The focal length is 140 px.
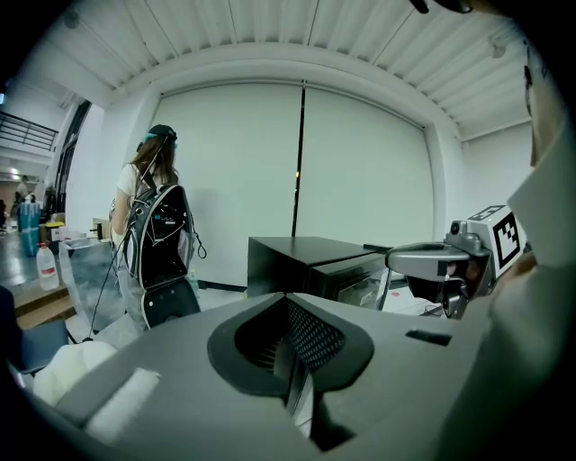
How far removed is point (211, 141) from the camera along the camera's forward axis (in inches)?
40.32

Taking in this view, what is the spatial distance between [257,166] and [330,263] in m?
1.064

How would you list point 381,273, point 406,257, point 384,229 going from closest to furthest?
1. point 406,257
2. point 381,273
3. point 384,229

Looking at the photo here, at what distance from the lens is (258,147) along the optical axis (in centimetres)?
106.5

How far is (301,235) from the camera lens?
1174 mm

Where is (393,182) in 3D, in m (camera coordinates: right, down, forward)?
(1.129, -0.481, 1.189)

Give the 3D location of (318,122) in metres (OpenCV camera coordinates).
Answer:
(0.297, -1.019, 1.101)

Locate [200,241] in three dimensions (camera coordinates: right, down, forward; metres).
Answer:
(-0.764, 0.125, 1.073)

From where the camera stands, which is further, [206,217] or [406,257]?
[206,217]

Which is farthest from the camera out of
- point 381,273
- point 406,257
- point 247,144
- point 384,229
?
point 384,229

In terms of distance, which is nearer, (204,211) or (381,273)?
(381,273)

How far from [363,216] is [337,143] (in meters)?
0.737

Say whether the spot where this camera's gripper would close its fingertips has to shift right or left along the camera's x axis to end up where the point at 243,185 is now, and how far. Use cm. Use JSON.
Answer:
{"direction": "left", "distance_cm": 37.5}

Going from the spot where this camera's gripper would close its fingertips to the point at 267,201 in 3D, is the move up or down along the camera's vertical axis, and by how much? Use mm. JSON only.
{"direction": "up", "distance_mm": 272}

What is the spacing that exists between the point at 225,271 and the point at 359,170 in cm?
156.2

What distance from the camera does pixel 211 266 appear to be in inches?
43.75

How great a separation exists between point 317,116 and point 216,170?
108.3cm

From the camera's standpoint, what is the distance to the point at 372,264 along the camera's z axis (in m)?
0.291

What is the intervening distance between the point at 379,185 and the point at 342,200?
0.456 m

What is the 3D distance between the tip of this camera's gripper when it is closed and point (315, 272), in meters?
0.118

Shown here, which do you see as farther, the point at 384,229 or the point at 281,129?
the point at 384,229

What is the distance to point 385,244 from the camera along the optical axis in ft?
4.038

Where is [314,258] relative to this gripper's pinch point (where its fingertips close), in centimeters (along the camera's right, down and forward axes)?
(4.8, 1.1, 16.1)

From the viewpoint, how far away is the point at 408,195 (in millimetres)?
1209

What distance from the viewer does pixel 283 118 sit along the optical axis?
1.058 metres

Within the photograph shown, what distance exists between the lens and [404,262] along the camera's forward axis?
0.137m

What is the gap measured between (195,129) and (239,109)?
1.536 feet
